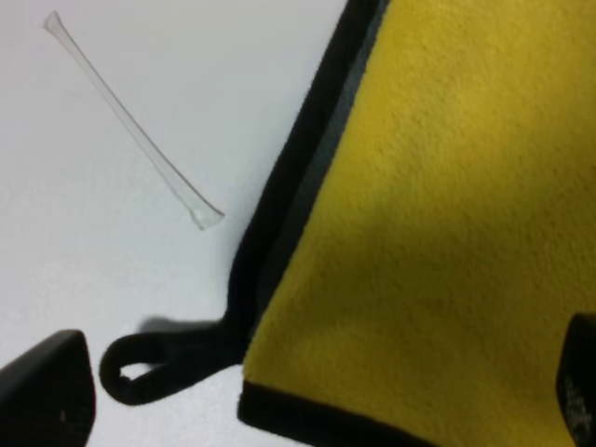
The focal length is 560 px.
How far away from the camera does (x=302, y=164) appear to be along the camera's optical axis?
17.1cm

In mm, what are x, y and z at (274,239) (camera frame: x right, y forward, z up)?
(-7, 174, -6)

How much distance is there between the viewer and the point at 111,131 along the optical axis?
0.614 feet

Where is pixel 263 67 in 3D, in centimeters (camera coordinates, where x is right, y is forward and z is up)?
(-1.1, 17.8, 4.8)

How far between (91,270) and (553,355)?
0.14m

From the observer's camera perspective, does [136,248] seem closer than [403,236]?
No

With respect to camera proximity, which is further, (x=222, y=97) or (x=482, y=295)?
(x=222, y=97)

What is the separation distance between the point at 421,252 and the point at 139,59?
109 millimetres

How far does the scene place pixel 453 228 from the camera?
0.15 m

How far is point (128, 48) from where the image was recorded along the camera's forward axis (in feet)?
0.61

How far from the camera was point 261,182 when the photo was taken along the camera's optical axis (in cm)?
17.9

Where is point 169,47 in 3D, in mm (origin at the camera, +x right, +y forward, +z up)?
(-41, 183, 55)

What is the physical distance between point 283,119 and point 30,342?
0.377 ft

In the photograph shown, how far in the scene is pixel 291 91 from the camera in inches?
6.94

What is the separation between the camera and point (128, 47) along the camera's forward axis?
0.608 feet

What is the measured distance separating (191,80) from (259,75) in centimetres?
2.2

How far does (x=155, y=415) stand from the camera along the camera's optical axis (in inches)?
7.40

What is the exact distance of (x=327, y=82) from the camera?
0.554 ft

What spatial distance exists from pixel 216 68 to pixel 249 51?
0.038 feet

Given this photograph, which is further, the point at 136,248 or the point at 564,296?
the point at 136,248

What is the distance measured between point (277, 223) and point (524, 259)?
0.232 feet
